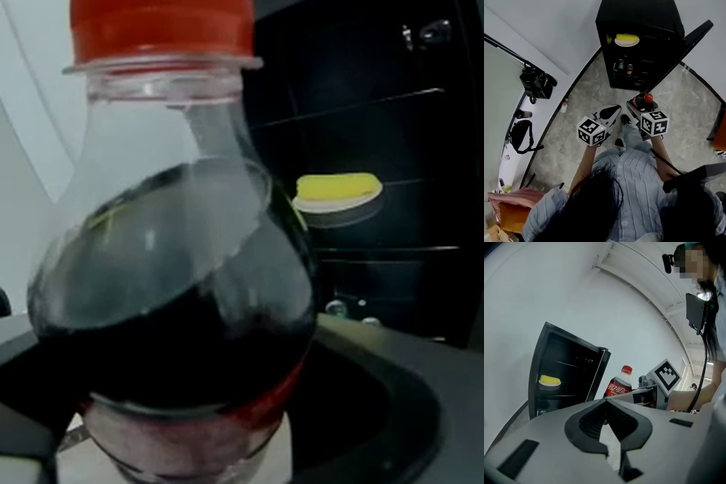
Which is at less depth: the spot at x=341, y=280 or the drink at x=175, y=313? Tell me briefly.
Going with the drink at x=175, y=313.
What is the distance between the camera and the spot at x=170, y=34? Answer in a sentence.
It's about 53 millimeters away.
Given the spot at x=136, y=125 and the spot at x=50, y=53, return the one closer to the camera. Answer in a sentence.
The spot at x=136, y=125 is closest.
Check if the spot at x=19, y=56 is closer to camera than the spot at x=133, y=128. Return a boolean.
false
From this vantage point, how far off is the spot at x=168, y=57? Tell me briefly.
56 millimeters.
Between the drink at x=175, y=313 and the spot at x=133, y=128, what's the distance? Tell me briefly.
Best guess: 51 millimeters.
